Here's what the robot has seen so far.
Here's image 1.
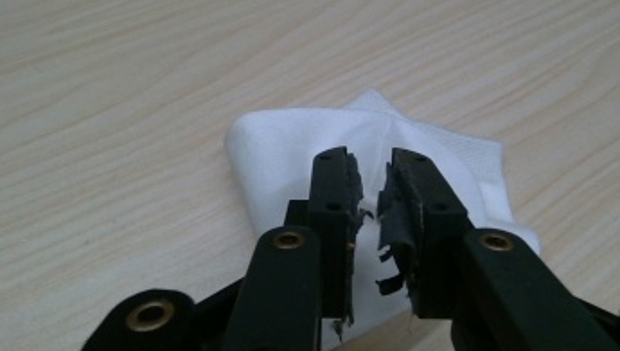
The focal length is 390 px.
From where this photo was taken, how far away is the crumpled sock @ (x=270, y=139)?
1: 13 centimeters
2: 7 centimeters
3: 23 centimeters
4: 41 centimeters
1
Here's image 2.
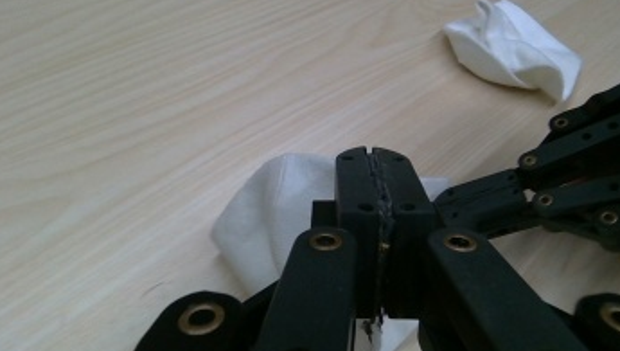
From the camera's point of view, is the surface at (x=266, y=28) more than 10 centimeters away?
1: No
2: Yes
2
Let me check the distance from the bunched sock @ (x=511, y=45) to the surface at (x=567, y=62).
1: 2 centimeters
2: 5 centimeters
2
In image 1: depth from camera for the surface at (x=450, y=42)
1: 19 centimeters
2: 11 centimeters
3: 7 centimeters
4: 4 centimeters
1
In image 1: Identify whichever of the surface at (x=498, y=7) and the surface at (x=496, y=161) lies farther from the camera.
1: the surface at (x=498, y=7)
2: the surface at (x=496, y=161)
1
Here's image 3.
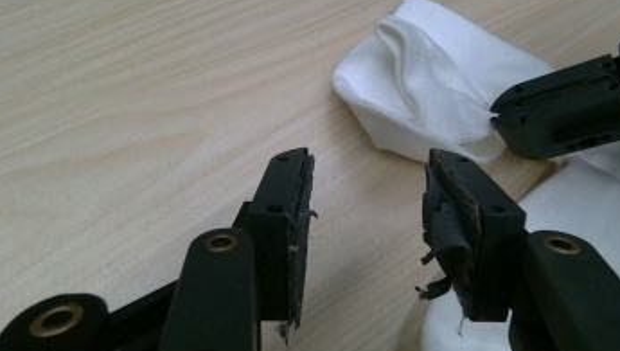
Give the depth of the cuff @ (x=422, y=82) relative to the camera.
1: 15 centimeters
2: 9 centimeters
1
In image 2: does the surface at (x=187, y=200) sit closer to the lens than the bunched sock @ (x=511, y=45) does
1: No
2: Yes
2
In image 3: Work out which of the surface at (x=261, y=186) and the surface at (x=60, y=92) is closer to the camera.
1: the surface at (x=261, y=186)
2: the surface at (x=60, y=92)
1
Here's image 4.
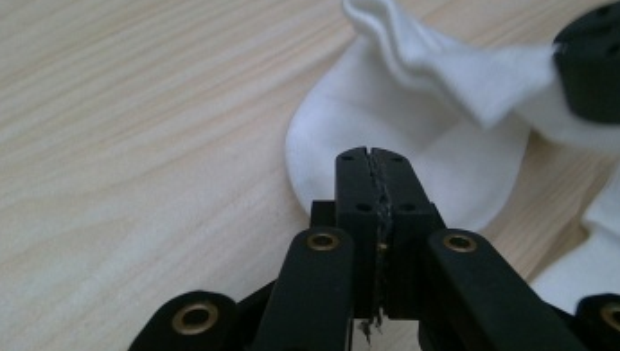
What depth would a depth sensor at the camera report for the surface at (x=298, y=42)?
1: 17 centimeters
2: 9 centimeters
1
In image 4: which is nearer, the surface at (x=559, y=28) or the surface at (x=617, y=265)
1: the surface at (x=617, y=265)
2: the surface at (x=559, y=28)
1
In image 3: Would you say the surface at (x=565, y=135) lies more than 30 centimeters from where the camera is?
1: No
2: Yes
1
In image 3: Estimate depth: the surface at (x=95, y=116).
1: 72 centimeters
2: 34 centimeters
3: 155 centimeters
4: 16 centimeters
4
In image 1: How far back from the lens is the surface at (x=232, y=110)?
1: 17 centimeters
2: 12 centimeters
1
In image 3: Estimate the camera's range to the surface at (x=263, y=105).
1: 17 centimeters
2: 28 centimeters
1
